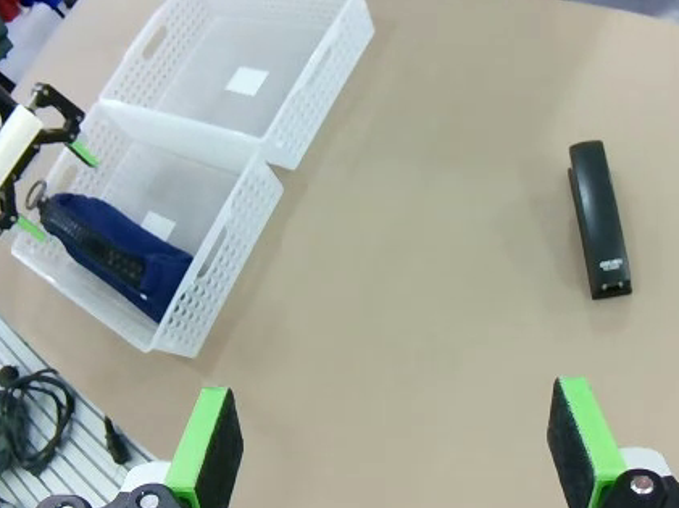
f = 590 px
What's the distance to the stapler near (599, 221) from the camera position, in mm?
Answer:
Around 419 mm
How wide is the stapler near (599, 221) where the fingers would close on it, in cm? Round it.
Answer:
Around 3 cm
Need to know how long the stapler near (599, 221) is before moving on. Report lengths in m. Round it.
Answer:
Around 0.12 m
